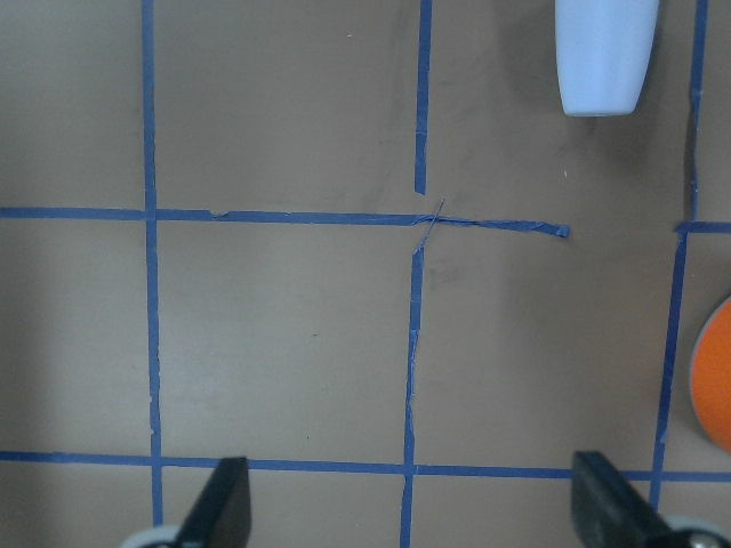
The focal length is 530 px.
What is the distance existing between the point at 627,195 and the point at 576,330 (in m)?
0.129

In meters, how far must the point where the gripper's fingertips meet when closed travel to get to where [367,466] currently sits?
0.367

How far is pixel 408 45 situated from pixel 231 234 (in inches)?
8.99

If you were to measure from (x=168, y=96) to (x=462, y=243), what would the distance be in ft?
0.957

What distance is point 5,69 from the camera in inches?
18.41

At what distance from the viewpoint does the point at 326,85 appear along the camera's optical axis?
1.523 ft

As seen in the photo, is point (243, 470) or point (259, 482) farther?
point (259, 482)

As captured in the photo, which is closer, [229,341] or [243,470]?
[243,470]

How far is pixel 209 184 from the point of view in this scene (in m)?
0.476

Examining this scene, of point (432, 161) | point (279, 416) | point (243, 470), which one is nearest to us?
point (243, 470)

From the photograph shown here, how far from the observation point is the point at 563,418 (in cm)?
49.7

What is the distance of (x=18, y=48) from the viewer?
465mm

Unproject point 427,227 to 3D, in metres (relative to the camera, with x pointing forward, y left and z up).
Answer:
(0.477, -0.055, 0.043)

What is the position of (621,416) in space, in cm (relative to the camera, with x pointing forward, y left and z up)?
(49.5, -23.9, -13.1)

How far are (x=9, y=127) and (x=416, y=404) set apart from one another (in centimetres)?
44.7

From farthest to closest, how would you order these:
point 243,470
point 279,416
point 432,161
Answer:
point 279,416 > point 432,161 > point 243,470

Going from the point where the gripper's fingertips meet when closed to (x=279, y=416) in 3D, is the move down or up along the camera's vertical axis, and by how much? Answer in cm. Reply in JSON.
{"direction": "down", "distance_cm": 7.5}

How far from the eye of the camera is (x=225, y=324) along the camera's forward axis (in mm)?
492

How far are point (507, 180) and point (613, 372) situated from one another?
20.4cm

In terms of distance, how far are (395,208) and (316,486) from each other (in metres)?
0.276

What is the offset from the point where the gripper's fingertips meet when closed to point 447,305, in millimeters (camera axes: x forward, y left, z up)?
(325, -61, 31)

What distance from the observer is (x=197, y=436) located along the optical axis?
0.505m

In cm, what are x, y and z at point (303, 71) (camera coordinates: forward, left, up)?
(46.3, 5.6, 17.9)

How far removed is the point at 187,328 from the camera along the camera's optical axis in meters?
0.493

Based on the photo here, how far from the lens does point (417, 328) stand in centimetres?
48.9

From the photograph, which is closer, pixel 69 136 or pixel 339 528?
pixel 69 136

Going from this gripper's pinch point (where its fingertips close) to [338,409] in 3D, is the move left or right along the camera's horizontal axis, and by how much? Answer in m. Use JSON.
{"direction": "left", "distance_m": 0.039}
